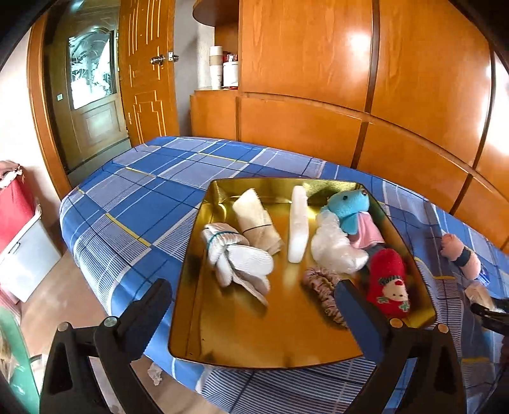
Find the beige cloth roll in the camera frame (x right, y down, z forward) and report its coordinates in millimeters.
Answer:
[5, -3, 276]
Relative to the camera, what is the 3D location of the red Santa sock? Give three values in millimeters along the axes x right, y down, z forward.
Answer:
[158, 73, 183]
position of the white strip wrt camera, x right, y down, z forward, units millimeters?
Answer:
[55, 9, 229]
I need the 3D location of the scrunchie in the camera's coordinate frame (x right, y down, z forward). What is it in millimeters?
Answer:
[84, 75, 208]
